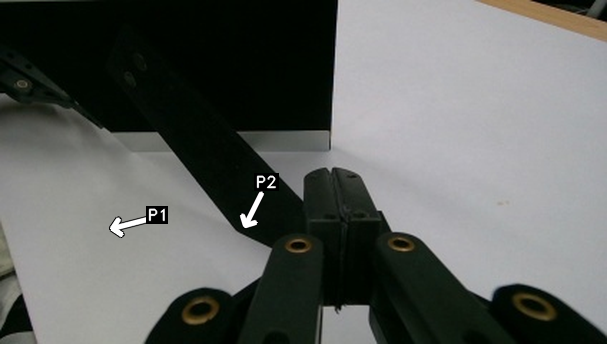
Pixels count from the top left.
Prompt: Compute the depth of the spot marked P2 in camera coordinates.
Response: 187 mm

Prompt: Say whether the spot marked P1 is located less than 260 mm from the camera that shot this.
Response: yes

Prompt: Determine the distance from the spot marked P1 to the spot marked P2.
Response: 92 mm

